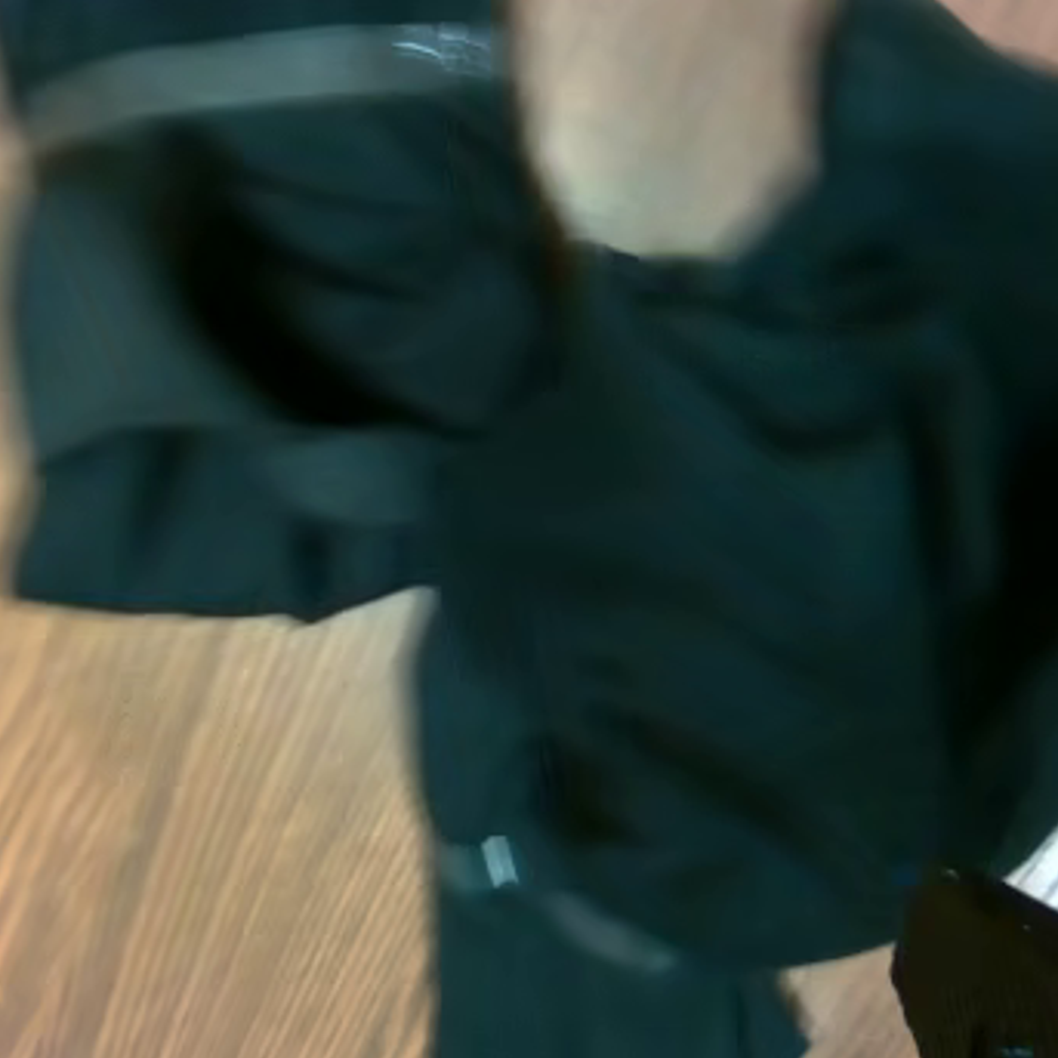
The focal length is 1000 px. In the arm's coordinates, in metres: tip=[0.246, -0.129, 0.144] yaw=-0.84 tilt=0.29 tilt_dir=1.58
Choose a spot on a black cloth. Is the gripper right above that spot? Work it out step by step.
Black cloth: at (781, 488)
Going straight down, the gripper lands at: (573, 545)
Gap right in the image: about 0.046 m
Gap up in the image: about 0.017 m
Image right, in the arm's axes = (cos(yaw), sin(yaw)) = (cos(-0.84), sin(-0.84)) = (0.667, -0.745)
Image up, in the arm's axes = (-sin(yaw), cos(yaw)) = (0.745, 0.667)
Move = gap right * image right + gap up * image up = 0.046 * (0.667, -0.745) + 0.017 * (0.745, 0.667) = (0.043, -0.023) m
Target = tip + move = (0.246, -0.129) + (0.043, -0.023) = (0.289, -0.152) m
Distance to move = sqrt(0.043^2 + (-0.023)^2) = 0.049 m
Lined up (within 0.02 m)? 0.049 >= 0.02, so no
